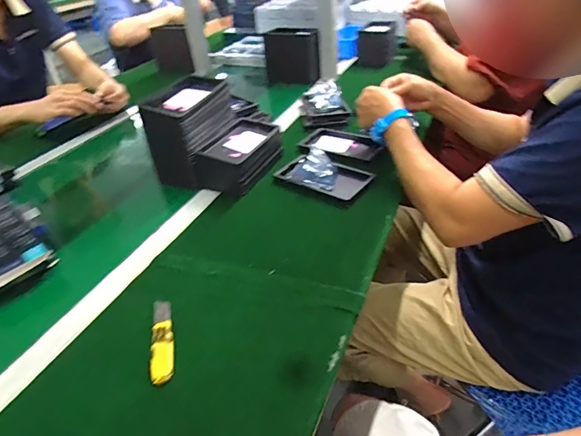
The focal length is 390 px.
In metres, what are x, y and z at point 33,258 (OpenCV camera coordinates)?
(-0.348, 0.055, 0.530)

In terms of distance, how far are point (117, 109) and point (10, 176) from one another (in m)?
0.34

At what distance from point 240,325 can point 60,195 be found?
1.13 metres

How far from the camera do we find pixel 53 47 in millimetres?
1193

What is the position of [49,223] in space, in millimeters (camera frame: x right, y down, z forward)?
(-782, 19, 1270)

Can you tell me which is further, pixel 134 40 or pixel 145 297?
pixel 134 40

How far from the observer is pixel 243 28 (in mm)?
1496

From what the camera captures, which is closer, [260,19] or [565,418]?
[565,418]

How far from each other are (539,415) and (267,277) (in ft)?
1.83

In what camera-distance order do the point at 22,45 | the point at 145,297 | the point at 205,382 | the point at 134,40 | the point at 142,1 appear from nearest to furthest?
the point at 205,382 → the point at 145,297 → the point at 22,45 → the point at 134,40 → the point at 142,1

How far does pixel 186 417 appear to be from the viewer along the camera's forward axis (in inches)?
15.06

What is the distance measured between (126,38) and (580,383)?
1.54 meters

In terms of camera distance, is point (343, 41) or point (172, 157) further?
point (343, 41)

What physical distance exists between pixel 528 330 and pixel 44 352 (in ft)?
2.32

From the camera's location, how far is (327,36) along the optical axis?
3.402 ft

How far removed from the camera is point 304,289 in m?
0.49

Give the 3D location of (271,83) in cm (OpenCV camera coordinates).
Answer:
(-5.8, -41.0, 119.4)

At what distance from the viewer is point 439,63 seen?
3.226 ft

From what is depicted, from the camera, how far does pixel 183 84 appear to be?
72.7 cm

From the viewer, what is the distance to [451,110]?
0.78 metres

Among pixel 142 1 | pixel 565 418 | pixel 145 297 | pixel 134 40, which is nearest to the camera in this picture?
pixel 145 297

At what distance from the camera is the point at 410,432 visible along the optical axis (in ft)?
1.95

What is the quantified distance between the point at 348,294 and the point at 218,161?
0.32 meters
